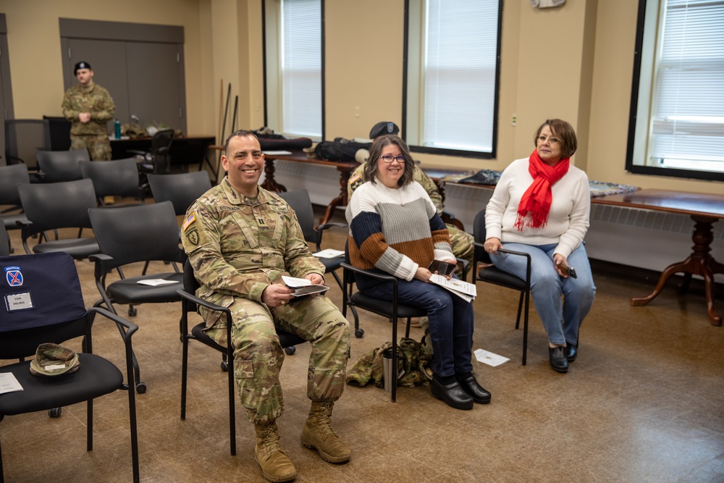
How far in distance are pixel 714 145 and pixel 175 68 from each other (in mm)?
7439

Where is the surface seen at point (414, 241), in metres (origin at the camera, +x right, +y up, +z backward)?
(0.25, 0.00, -3.34)

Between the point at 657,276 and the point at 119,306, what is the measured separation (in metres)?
3.95

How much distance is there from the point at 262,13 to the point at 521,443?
761cm

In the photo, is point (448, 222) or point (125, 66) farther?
point (125, 66)

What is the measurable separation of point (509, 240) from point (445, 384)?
1008 mm

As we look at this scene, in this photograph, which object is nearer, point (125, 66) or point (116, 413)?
point (116, 413)

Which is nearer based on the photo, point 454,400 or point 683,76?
point 454,400

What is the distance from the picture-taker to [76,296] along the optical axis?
264cm

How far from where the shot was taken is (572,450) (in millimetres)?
2805

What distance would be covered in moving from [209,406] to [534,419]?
1463mm

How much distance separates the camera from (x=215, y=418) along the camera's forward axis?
3.05 meters

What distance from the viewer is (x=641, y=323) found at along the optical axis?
440 centimetres

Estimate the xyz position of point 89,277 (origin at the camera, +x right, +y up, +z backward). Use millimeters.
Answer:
(-2078, -276, -5289)

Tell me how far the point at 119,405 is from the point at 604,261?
4004 mm

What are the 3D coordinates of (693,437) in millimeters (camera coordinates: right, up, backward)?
(1396, -822, -2918)

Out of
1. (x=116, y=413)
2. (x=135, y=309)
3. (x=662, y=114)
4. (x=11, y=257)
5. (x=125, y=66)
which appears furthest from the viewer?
(x=125, y=66)

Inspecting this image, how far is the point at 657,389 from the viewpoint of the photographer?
3.40 metres

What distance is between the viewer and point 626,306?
4746 millimetres

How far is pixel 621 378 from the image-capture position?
3.54 meters

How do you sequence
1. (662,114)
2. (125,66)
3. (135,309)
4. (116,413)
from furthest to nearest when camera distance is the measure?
(125,66) → (662,114) → (135,309) → (116,413)

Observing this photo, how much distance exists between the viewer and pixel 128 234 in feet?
12.1

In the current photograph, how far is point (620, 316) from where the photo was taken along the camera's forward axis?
4543 mm
